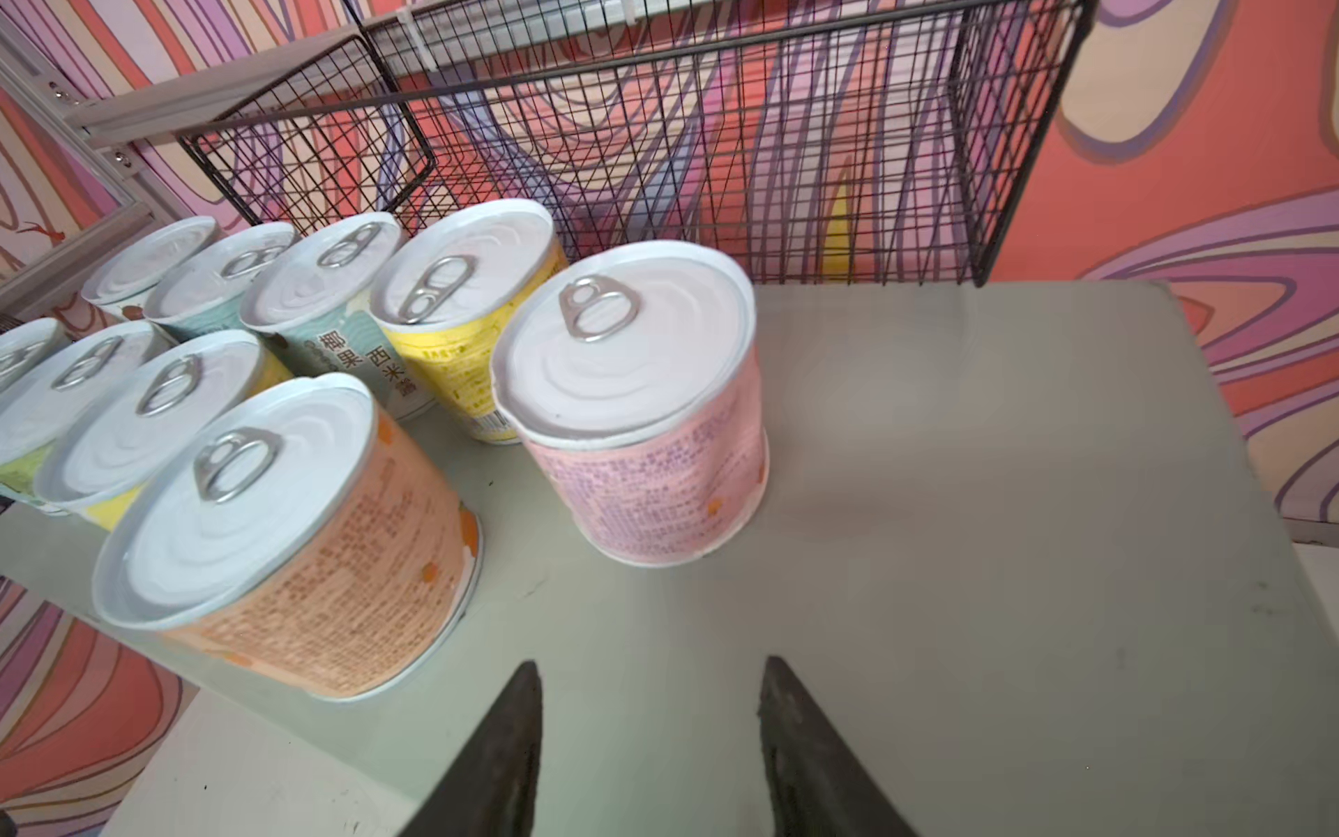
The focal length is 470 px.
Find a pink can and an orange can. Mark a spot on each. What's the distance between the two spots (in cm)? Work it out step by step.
Pink can: at (637, 434), depth ≈ 10.6 cm
Orange can: at (290, 536), depth ≈ 11.0 cm
Offset in the image plane ≈ 8.4 cm
Depth offset = 11.0 - 10.6 = 0.4 cm
Total distance = √(offset in the image plane² + depth offset²) = √(8.4² + 0.4²) = 8.4 cm
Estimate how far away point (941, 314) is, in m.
0.182
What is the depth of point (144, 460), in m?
0.152
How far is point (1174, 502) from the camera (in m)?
0.124
